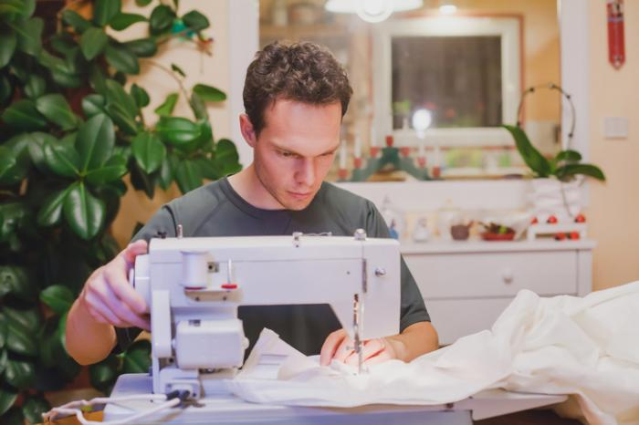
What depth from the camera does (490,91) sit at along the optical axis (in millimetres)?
3770

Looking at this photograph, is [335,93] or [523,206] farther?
[523,206]

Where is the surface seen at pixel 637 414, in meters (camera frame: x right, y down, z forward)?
(0.49, 0.31, 1.37)

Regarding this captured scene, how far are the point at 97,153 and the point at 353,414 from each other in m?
1.85

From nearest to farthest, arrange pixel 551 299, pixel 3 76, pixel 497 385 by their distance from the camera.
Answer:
pixel 497 385
pixel 551 299
pixel 3 76

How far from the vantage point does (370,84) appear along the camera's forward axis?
371 cm

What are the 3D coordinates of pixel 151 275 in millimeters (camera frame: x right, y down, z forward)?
(-262, 99, 1377)

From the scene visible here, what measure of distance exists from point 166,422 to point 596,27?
9.82 feet

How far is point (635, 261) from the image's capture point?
3.78m

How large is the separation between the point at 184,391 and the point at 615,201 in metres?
2.82

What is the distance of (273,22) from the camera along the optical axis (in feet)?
11.9

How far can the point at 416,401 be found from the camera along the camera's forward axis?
4.23 feet

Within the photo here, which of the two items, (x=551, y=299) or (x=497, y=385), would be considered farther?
(x=551, y=299)

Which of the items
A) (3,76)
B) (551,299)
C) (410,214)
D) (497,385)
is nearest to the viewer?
(497,385)

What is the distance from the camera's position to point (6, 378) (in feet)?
9.61

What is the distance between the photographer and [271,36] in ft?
11.9

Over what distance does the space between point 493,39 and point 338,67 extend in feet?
7.32

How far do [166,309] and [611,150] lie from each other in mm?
2805

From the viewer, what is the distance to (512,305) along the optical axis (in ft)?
5.01

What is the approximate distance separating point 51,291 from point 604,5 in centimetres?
249

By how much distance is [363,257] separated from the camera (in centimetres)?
144

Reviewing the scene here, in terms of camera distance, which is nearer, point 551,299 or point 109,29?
point 551,299

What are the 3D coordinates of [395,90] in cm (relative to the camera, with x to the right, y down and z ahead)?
(32, -51, 372)
